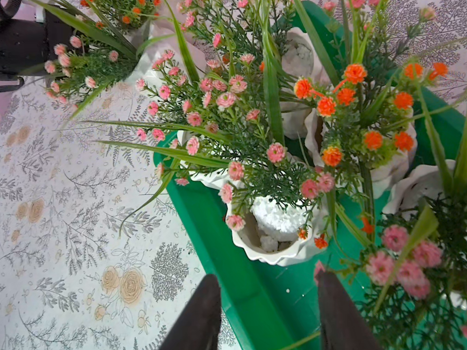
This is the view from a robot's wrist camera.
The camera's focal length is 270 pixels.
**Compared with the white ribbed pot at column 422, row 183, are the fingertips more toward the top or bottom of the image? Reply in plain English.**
The fingertips are closer to the bottom edge than the white ribbed pot at column 422, row 183.

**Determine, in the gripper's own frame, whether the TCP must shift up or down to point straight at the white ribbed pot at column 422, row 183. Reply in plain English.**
For pointing at the white ribbed pot at column 422, row 183, the required vertical shift in the end effector's frame is down.

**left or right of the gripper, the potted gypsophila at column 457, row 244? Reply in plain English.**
Right, no doubt.

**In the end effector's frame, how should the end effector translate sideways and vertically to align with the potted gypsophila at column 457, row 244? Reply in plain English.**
It's 9.7 centimetres to the right and 2.2 centimetres down in the gripper's frame.

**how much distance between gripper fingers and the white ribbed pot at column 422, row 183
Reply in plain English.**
Estimated at 15.1 centimetres.

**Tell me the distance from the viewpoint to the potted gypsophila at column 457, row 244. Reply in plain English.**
Close to 14.1 centimetres.

